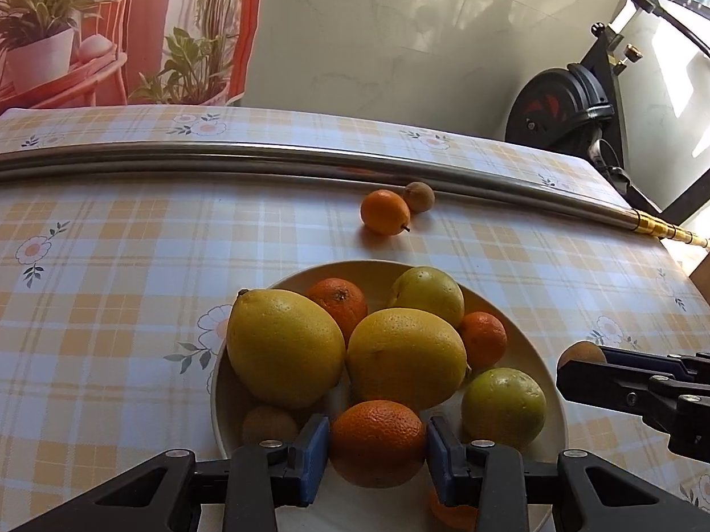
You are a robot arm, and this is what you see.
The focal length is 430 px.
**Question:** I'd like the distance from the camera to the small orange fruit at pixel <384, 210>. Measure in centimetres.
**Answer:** 31.9 centimetres

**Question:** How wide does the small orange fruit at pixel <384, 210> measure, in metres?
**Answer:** 0.038 metres

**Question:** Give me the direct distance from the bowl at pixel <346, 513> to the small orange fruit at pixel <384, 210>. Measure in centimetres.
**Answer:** 22.1 centimetres

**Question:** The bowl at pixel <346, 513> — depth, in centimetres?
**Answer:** 18.9 centimetres

